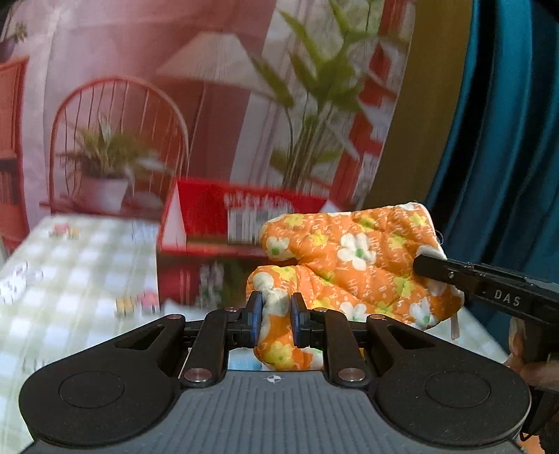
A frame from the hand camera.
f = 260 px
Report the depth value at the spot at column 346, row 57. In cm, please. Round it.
The depth is 52 cm.

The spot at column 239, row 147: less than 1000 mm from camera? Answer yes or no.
Yes.

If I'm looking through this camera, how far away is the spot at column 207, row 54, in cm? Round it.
The depth is 45 cm.

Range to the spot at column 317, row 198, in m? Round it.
The depth is 0.50 m.

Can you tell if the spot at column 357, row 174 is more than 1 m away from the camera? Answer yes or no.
No.

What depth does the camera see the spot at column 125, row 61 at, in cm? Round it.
Maybe 41 cm.

